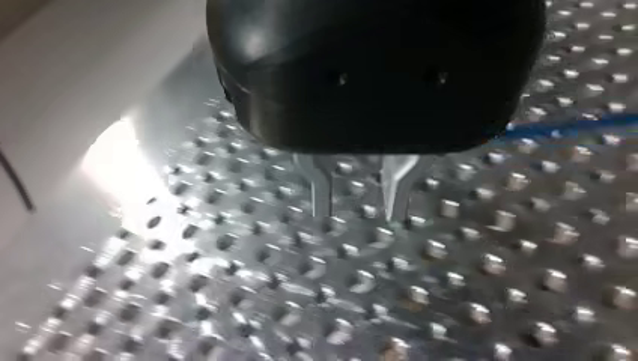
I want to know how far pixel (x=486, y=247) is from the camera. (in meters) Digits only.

0.166

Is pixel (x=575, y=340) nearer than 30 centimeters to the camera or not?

yes

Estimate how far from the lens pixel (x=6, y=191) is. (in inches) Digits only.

9.9

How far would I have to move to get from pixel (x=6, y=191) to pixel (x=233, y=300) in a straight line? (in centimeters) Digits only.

16.7

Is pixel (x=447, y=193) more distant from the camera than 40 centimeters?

no

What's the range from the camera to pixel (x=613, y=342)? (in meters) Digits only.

0.138

